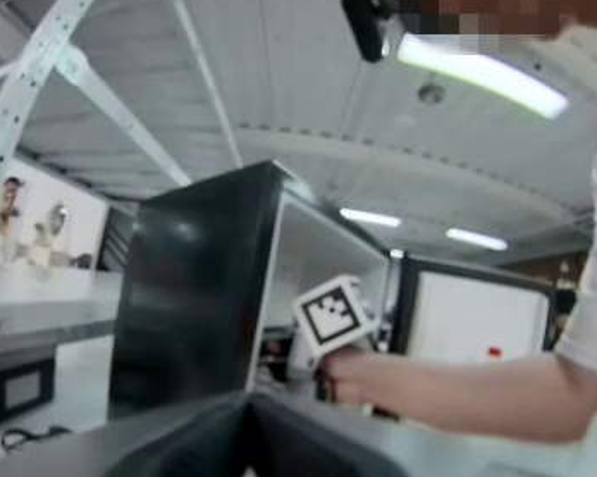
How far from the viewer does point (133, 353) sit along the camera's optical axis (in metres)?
0.309

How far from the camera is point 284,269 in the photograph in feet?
1.937

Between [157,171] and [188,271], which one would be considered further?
[157,171]

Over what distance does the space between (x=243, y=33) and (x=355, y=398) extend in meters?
2.195

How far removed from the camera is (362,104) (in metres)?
2.284

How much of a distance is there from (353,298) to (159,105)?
1.193 meters

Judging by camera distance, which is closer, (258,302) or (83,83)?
(258,302)

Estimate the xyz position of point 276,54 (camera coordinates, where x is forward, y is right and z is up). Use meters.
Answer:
(1.814, -0.120, 1.424)

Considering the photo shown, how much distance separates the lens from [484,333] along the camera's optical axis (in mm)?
483

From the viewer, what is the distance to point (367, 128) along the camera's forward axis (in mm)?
2615

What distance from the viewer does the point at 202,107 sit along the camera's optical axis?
101.7 centimetres

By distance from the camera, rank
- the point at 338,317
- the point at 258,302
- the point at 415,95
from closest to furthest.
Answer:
the point at 258,302 → the point at 338,317 → the point at 415,95

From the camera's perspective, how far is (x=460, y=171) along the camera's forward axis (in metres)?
2.914

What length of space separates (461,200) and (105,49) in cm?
419.7

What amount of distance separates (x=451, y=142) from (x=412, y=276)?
266.2 centimetres

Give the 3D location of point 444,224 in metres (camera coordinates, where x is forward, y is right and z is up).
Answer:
(4.308, 2.488, 0.263)

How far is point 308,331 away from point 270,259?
9.3 cm

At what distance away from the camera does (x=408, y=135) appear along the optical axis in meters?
2.598

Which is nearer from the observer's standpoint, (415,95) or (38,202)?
(415,95)

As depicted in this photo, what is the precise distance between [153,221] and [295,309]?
0.248 m

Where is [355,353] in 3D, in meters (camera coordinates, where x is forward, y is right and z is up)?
(0.281, 0.068, -0.129)

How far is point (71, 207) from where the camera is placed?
267.8cm

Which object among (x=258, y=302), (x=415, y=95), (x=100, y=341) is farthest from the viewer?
(x=415, y=95)
